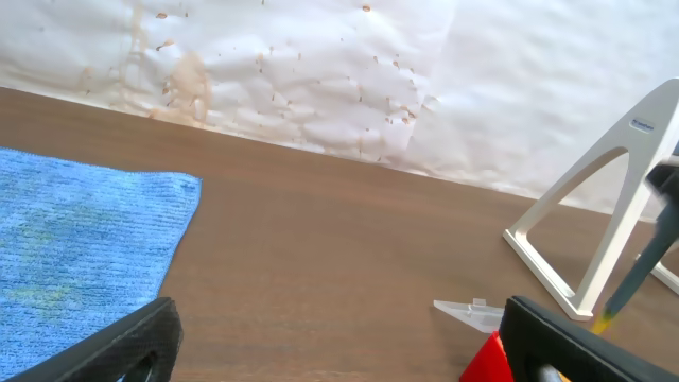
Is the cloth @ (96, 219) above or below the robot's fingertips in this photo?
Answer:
Above.
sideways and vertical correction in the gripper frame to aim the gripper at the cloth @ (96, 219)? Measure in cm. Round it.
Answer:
Left 24 centimeters / down 10 centimeters.
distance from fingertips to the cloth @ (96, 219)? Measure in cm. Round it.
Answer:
33 centimeters.
